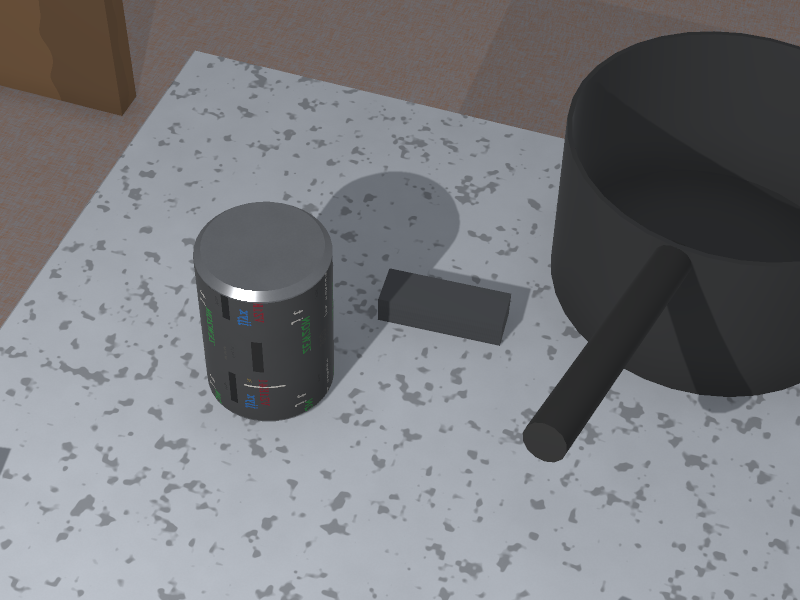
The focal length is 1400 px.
- the can at (266, 309) depth value: 727 millimeters
- viewer distance to the pot at (697, 185): 938 millimeters
- viewer distance to pixel (674, 352): 803 millimeters
- the block at (444, 306) depth (from camera): 840 millimeters
- closer to camera (pixel (614, 316) vs pixel (404, 179)): pixel (614, 316)
- pixel (5, 595) distance from lens: 724 millimeters
